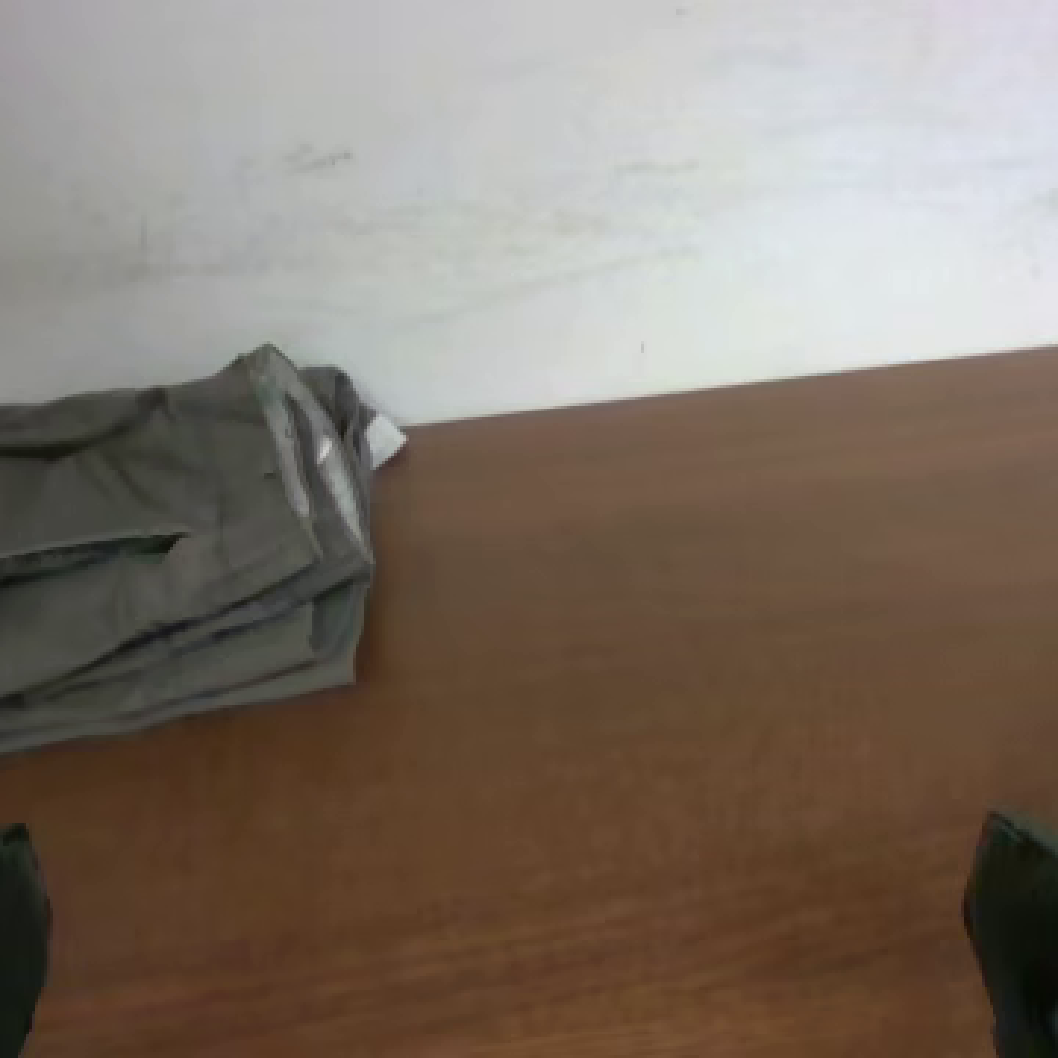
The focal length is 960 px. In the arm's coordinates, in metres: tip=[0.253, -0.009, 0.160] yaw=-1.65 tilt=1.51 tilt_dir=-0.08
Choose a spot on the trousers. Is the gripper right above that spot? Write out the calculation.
Trousers: at (74, 601)
Going straight down, the gripper lands: below the picture
Offset right in the picture: about -0.197 m
Offset up in the picture: about 0.268 m
Picture right, in the arm's axes = (cos(yaw), sin(yaw)) = (cos(-1.65), sin(-1.65)) = (-0.079, -0.997)
Picture up, in the arm's axes = (-sin(yaw), cos(yaw)) = (0.997, -0.079)
Move = offset right * picture right + offset up * picture up = -0.197 * (-0.079, -0.997) + 0.268 * (0.997, -0.079) = (0.283, 0.175) m
Target = tip + move = (0.253, -0.009) + (0.283, 0.175) = (0.536, 0.166) m
Distance to move = sqrt(0.283^2 + 0.175^2) = 0.333 m
Lined up (within 0.02 m)? 0.333 >= 0.02, so no
